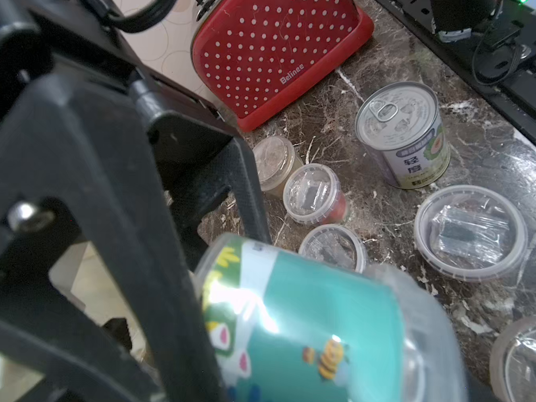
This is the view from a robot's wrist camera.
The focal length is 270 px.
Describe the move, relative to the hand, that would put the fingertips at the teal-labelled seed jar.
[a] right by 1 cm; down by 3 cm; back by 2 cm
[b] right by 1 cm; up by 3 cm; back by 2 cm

[b] right by 1 cm; up by 3 cm; back by 2 cm

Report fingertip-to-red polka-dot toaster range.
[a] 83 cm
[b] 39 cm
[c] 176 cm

[b] 39 cm

